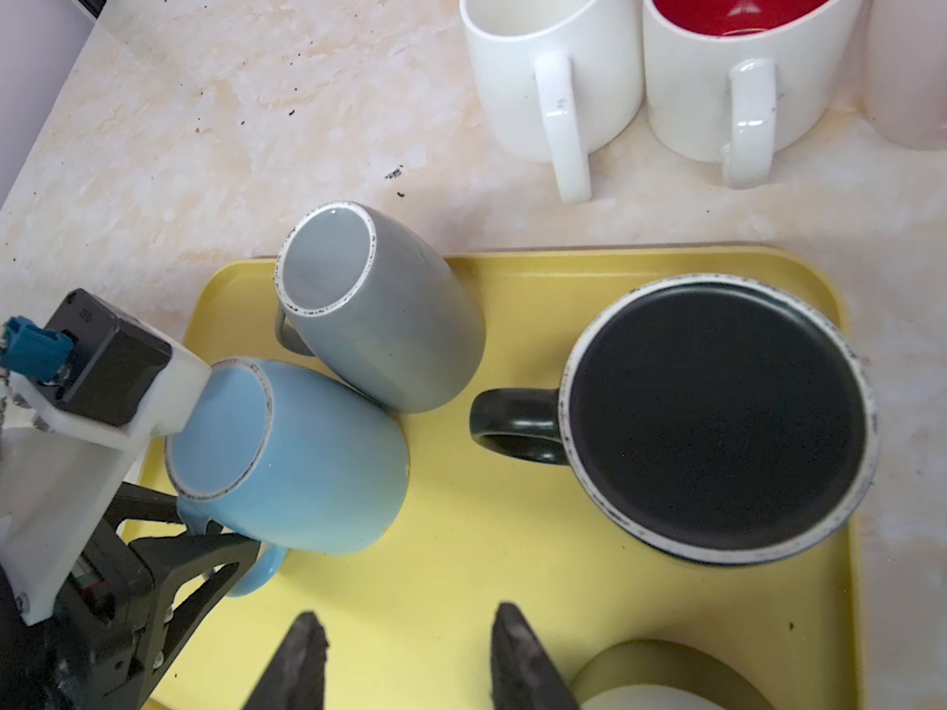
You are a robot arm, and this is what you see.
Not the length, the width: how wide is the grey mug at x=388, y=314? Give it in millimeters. 71 millimeters
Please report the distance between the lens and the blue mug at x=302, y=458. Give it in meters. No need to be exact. 0.22 meters
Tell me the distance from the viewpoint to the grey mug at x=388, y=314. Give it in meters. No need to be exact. 0.23 meters
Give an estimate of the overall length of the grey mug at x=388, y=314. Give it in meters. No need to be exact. 0.12 meters
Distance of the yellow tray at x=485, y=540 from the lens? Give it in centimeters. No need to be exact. 26 centimeters
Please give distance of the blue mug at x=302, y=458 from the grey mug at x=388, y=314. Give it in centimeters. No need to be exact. 7 centimeters
